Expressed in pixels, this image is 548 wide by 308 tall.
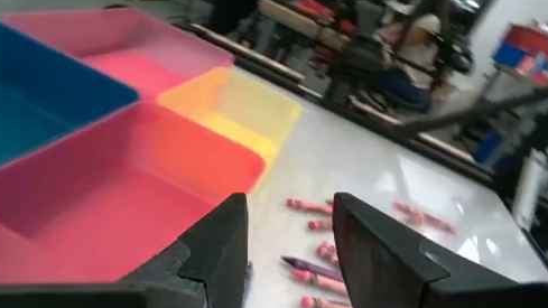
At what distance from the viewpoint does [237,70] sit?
2.476 feet

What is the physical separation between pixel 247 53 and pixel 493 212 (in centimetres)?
58.3

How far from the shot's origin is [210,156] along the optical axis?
34.8cm

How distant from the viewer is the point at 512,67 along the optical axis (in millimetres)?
3655

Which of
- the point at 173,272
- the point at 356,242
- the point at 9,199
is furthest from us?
the point at 9,199

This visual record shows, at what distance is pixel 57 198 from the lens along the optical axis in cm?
25.4

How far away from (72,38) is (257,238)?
0.362m

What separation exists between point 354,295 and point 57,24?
1.592ft

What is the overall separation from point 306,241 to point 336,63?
18.05 inches

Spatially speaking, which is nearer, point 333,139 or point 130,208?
point 130,208

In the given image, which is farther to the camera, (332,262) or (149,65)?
(149,65)

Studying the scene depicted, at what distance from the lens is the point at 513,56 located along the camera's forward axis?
3640 millimetres

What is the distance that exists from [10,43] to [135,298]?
0.428m

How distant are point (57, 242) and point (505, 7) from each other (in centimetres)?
461.0

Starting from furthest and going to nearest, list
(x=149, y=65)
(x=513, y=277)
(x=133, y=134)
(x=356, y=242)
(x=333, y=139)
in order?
(x=333, y=139) → (x=149, y=65) → (x=513, y=277) → (x=133, y=134) → (x=356, y=242)

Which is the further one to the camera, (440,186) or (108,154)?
(440,186)

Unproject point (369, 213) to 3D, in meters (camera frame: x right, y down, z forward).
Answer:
(0.023, 0.015, 0.091)

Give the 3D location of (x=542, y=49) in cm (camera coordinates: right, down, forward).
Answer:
(256.1, -99.6, 354.0)

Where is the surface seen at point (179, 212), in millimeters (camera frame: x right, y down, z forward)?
(-86, 53, 326)

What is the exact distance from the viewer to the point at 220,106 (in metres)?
0.533

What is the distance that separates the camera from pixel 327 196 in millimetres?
465

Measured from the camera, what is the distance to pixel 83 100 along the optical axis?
355 mm

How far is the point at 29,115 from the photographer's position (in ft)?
1.180
